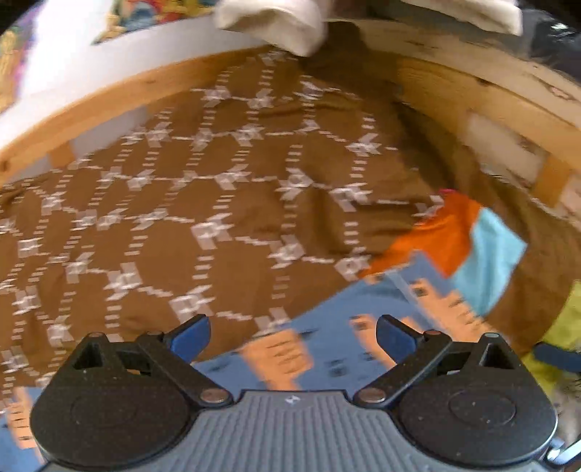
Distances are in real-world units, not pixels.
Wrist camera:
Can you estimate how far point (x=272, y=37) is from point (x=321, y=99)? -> ~11.8 centimeters
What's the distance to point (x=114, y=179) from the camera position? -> ~31.3 centimeters
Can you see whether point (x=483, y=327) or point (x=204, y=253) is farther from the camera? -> point (x=204, y=253)
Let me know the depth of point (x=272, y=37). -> ~26.8 centimeters
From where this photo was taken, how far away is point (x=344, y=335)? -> ~20.8 centimeters
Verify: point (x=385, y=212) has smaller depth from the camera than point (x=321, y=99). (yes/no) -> yes
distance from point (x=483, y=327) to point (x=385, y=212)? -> ~13.8 centimeters
